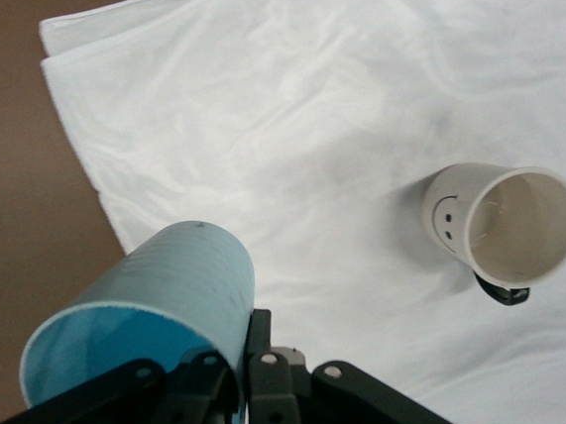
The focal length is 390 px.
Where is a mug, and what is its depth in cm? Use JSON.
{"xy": [503, 223], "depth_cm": 35.4}
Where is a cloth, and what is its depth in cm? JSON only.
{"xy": [280, 130], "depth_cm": 34.1}
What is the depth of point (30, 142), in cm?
33.8
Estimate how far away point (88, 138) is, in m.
0.332
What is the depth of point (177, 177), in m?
0.346
